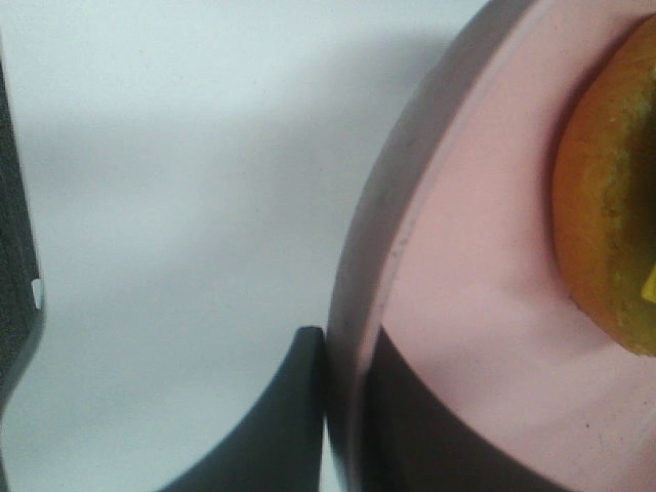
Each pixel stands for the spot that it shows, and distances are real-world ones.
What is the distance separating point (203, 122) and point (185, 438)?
0.151 m

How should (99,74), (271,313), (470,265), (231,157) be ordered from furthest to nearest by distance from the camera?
(271,313) > (231,157) > (99,74) > (470,265)

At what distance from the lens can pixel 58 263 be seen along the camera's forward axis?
0.650 feet

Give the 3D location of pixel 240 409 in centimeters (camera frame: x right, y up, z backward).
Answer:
(-4.4, -9.2, -26.0)

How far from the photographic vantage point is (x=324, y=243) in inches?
9.97

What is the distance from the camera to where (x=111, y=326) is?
21.6 cm

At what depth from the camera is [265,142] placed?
0.219 meters

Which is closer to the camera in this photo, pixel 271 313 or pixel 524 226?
pixel 524 226

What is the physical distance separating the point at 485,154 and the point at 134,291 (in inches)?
6.09

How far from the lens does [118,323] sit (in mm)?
217

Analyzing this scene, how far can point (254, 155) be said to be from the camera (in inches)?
8.59

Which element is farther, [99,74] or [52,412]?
[52,412]

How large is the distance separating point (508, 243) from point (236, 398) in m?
0.167

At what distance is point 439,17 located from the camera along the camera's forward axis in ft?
0.801

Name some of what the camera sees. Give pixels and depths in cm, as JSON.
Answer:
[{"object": "bun", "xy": [610, 204], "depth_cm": 13.7}]

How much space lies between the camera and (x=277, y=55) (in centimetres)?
21.0

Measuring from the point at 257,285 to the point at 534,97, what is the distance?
0.503 ft

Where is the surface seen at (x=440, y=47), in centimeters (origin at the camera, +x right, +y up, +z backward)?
(5.4, 8.7, -25.0)
